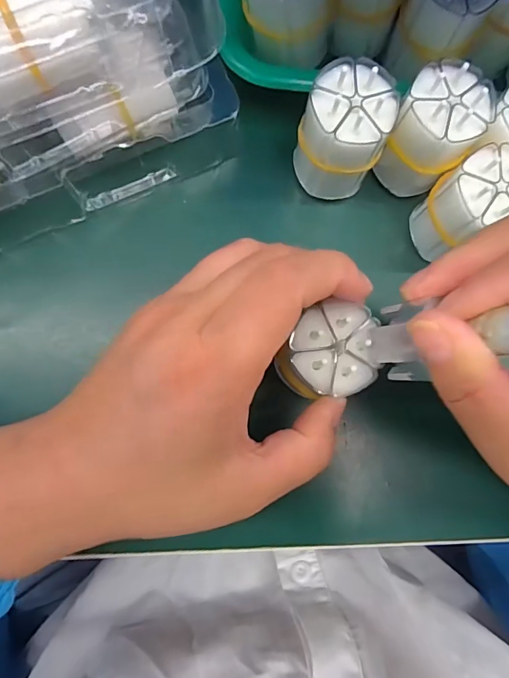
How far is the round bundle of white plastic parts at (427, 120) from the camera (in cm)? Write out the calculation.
Opposite edges: (472, 65), (399, 197)
Physical size ≈ 7.4 cm
Size in the image = sqrt((472 - 399)^2 + (197 - 65)^2) = 151 px
Focal length ≈ 440 px
Distance from the camera = focal length * physical size / size in the image = 440 * 7.4 / 151 = 21.6 cm
